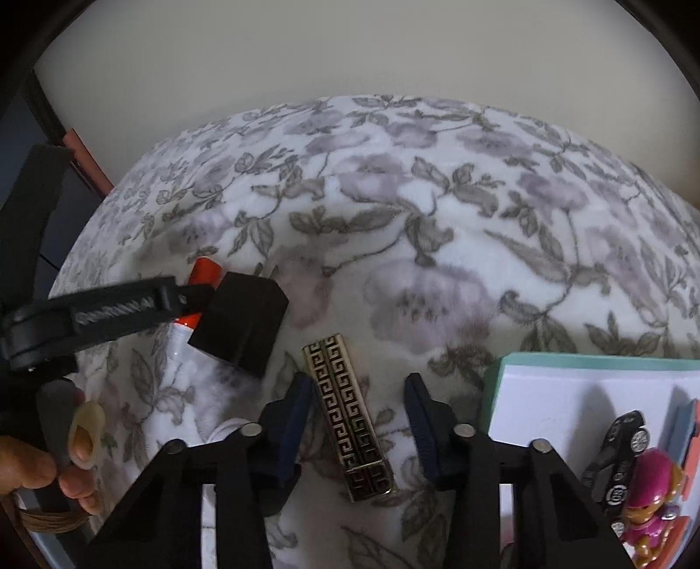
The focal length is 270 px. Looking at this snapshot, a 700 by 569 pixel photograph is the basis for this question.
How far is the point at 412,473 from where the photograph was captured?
108 mm

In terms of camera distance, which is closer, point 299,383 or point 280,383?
point 299,383

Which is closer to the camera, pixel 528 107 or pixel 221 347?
pixel 221 347

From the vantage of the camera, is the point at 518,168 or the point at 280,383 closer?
the point at 280,383

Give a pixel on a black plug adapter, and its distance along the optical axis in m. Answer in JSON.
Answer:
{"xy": [241, 324], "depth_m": 0.130}

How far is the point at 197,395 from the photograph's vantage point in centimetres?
14.6

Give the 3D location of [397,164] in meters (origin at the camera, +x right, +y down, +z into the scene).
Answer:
(0.036, -0.119, 0.200)

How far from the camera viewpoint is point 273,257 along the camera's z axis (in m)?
0.18

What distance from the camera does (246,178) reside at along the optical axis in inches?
9.38

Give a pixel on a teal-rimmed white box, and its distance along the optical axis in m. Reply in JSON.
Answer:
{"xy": [569, 362], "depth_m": 0.091}

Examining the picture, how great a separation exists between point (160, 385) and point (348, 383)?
14.5 centimetres

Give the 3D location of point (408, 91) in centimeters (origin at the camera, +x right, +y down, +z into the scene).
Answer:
(7.1, -28.8, 26.7)

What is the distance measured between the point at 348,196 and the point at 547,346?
166 millimetres

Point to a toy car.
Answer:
(621, 442)

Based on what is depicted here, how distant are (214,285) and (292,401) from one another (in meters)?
0.12

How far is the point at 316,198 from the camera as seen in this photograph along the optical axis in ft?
0.64

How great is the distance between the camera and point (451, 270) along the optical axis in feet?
0.49

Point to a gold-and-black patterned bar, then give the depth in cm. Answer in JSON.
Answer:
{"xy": [350, 412], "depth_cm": 11.3}

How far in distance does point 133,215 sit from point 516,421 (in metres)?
0.50

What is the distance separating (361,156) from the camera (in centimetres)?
21.4

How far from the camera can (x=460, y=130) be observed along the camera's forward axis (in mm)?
213
